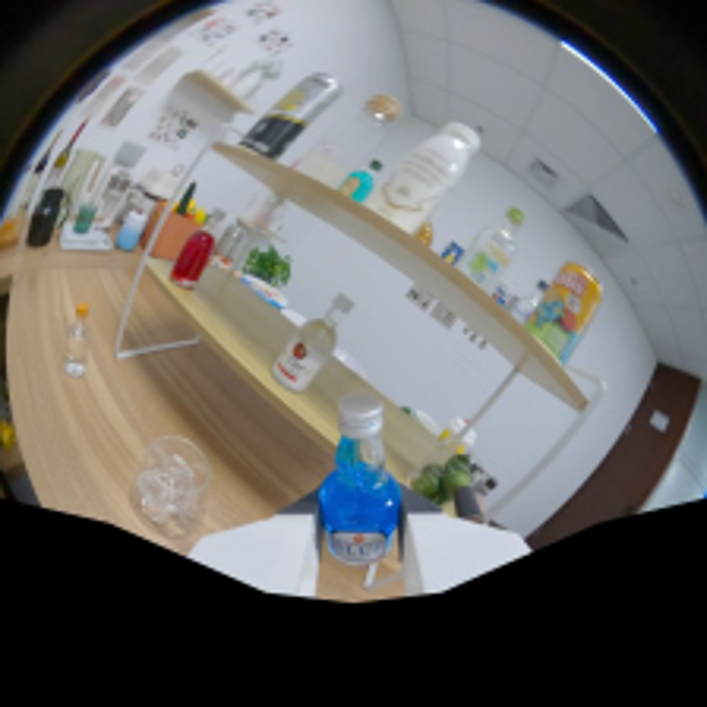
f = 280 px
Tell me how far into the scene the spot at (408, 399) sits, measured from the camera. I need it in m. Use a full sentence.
The spot at (408, 399) lies at roughly 2.076 metres from the camera.
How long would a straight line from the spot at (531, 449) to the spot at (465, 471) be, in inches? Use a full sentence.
The distance from the spot at (531, 449) to the spot at (465, 471) is 90.9 inches.
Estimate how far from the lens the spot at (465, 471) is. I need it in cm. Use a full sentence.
The spot at (465, 471) lies at roughly 22.2 centimetres from the camera.
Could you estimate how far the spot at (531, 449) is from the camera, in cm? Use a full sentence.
From where the picture was taken, the spot at (531, 449) is about 190.0 centimetres away.
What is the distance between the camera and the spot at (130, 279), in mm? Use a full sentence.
Measured from the camera, the spot at (130, 279) is 463 millimetres away.
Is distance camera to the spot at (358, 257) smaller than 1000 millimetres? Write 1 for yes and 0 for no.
0
